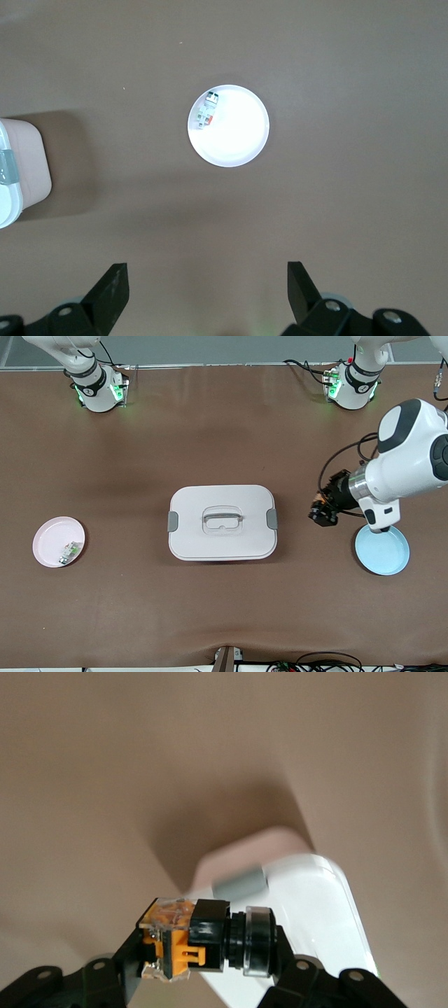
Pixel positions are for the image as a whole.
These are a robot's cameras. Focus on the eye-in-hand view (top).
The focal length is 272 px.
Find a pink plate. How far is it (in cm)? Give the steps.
Position in the image: (238, 136)
Edges: (187, 125), (269, 125)
Size in the image = 269 - 187 = 82 px
Actual size ≈ 18.6 cm
Depth = focal length × actual size / size in the image = 272 × 18.6 / 82 = 61.7 cm
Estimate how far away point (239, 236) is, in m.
0.67
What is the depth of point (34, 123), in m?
0.64
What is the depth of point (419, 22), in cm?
57.7
